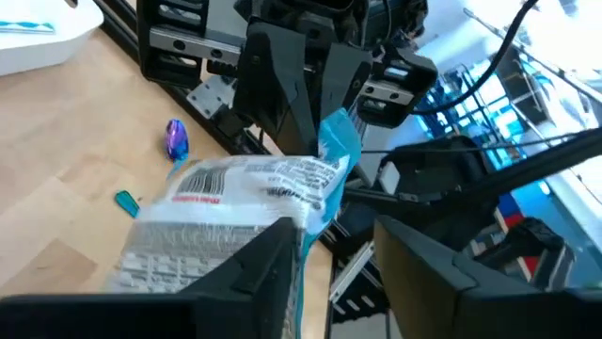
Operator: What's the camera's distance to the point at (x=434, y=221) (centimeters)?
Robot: Depth: 57.2 centimeters.
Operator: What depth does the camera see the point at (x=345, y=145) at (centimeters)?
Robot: Estimated at 14.6 centimeters.
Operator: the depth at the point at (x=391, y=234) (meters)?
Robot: I'd say 0.090 meters.
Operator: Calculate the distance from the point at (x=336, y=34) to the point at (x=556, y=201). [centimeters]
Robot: My estimate is 439.6 centimeters.
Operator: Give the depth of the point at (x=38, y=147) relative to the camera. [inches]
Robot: Looks like 12.7 inches.
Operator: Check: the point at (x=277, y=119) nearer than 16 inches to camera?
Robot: Yes.
